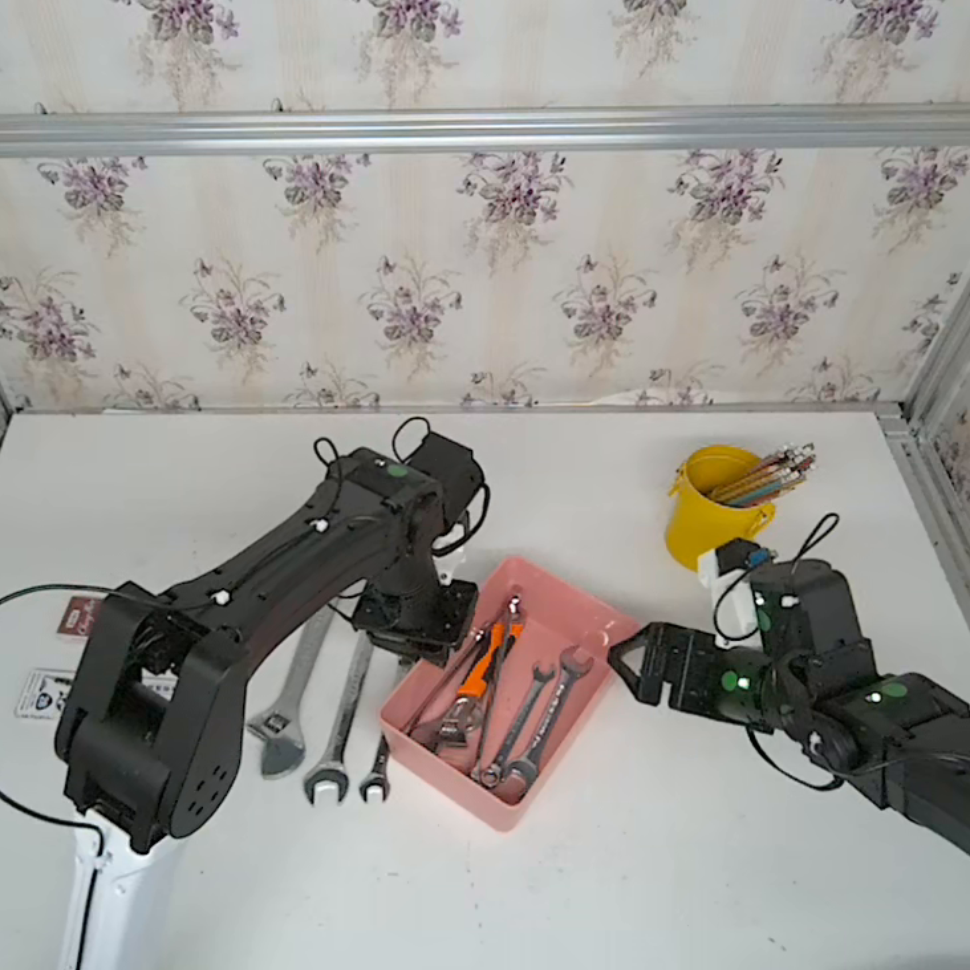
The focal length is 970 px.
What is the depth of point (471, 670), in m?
0.973
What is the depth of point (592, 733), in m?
0.938
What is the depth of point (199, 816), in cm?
55.6
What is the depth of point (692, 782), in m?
0.928
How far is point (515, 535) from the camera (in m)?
1.103
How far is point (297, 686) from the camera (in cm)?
97.8
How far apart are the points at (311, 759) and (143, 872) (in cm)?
37.0
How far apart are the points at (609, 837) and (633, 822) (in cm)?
3.1
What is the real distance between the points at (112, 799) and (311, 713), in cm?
40.8
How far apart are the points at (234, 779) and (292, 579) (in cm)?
12.4
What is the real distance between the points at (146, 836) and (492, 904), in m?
0.403
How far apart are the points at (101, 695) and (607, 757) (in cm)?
54.8
